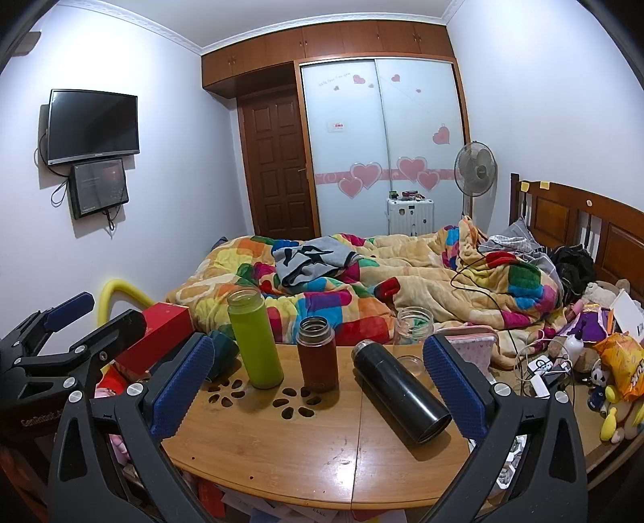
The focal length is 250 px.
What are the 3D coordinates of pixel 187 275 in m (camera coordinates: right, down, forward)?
(-1.065, 0.068, 1.863)

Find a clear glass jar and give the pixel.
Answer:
(411,331)

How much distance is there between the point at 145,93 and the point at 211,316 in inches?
69.42

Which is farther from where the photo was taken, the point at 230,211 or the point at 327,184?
the point at 230,211

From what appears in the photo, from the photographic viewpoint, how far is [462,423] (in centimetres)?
6.6

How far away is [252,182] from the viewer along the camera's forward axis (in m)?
2.881

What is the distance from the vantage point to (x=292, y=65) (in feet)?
5.917

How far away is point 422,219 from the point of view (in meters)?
1.757

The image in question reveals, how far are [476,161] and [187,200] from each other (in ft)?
7.643

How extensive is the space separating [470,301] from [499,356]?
0.757 ft

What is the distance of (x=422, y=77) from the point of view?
163.6 centimetres

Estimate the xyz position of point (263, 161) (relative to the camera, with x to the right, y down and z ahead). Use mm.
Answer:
(-637, -1270, 2769)

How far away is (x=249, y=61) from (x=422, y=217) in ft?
7.149

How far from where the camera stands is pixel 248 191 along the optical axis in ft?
9.528

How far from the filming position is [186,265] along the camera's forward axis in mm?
1859

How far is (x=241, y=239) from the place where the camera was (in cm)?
129.0

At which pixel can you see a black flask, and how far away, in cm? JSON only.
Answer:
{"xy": [403, 396], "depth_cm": 29.0}

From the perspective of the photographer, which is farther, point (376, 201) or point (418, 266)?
point (376, 201)

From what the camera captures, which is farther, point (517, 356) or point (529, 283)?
point (529, 283)
